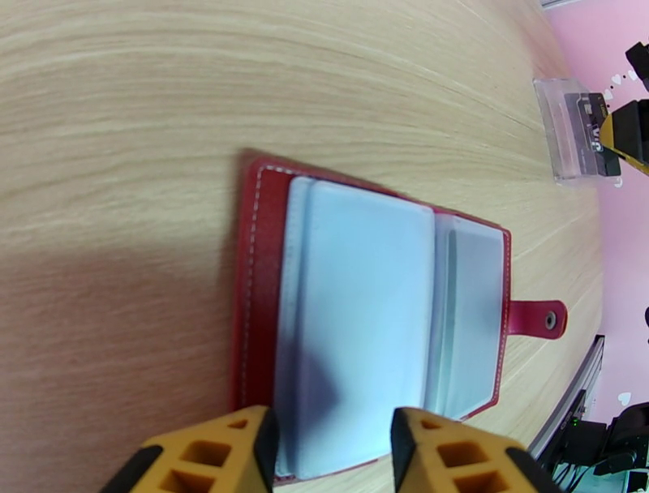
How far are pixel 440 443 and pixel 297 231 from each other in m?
0.07

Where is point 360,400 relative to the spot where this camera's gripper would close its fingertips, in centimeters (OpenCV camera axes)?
(0.9, 0.0, 1.5)

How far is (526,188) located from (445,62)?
0.11 metres

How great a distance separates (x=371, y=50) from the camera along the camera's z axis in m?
0.13

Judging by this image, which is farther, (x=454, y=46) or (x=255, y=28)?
(x=454, y=46)

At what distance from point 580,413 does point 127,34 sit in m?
0.58

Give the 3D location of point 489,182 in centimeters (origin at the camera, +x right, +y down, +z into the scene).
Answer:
(9.3, -4.0, 17.6)

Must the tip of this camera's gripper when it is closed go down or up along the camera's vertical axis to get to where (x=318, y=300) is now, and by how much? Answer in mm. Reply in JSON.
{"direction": "up", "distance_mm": 35}

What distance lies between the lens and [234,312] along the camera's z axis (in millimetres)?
91

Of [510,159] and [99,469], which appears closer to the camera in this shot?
[99,469]

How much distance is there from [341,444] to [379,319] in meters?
0.04

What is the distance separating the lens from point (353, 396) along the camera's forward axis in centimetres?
10.4

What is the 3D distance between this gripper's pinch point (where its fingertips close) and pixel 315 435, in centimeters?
1.1

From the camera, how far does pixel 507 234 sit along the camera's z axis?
172 mm

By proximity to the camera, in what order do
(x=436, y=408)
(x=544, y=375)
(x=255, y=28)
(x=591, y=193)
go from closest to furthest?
(x=255, y=28) → (x=436, y=408) → (x=544, y=375) → (x=591, y=193)

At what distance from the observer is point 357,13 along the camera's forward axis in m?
0.12

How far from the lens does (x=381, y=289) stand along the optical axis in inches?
4.37

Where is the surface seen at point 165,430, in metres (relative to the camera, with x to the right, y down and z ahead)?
(-0.046, 0.050, 0.078)

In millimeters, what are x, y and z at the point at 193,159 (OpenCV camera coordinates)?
(-37, -26, 87)

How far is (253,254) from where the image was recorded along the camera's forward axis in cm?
9.1

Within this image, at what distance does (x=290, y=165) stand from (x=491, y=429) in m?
0.20

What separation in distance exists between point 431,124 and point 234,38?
96 millimetres

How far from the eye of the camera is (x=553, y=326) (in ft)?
0.47

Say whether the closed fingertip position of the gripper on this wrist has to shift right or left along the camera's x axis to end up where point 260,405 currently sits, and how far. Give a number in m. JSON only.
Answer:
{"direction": "left", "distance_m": 0.021}

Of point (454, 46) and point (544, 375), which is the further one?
point (544, 375)

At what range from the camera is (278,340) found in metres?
0.09

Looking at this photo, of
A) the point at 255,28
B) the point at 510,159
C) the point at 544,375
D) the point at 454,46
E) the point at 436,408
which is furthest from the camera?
the point at 544,375
